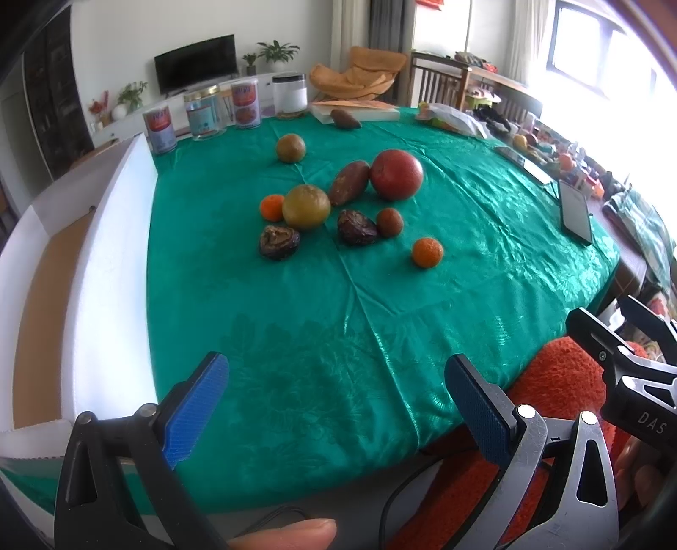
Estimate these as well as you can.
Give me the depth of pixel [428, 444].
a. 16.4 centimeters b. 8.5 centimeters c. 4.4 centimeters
a. 16.4 centimeters
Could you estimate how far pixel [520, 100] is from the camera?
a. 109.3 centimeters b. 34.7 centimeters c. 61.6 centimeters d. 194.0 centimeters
d. 194.0 centimeters
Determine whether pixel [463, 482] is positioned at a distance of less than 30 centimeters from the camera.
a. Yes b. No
a. Yes
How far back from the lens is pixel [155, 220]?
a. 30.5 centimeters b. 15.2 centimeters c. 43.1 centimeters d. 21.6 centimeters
a. 30.5 centimeters
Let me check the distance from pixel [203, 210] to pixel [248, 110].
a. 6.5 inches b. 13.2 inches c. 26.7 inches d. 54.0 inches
b. 13.2 inches
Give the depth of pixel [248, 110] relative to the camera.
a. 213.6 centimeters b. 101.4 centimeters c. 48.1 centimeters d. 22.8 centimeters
c. 48.1 centimeters
